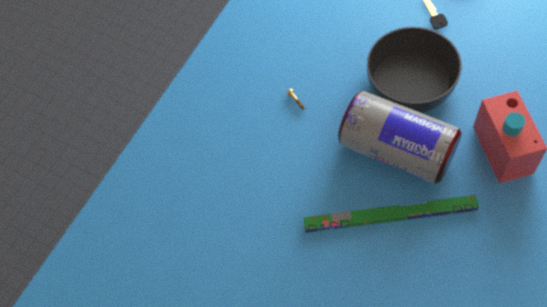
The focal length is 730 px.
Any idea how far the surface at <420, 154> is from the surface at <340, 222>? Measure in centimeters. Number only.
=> 11.3
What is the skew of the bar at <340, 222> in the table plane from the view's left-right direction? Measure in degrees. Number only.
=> 7
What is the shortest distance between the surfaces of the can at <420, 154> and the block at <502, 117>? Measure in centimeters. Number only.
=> 2.9
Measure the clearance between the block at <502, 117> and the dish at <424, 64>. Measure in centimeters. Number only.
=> 3.8
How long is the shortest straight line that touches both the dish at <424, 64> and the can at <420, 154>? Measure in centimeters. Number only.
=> 0.7
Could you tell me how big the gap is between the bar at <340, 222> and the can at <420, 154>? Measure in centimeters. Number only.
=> 1.7
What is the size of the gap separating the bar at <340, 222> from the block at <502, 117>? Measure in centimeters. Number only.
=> 3.4
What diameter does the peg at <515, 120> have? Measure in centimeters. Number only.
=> 2.0
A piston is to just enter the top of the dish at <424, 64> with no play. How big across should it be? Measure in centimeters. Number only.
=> 10.4
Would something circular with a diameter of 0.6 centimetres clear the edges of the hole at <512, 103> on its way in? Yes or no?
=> yes
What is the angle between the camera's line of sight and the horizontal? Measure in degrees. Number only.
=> 61
